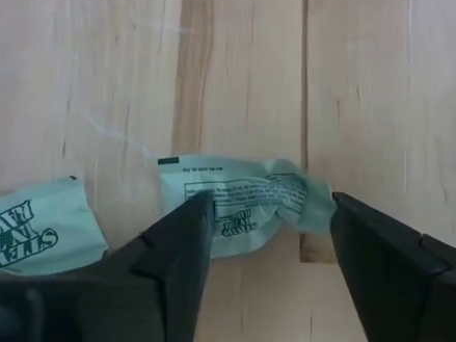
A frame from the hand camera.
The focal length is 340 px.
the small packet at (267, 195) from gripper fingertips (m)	0.009
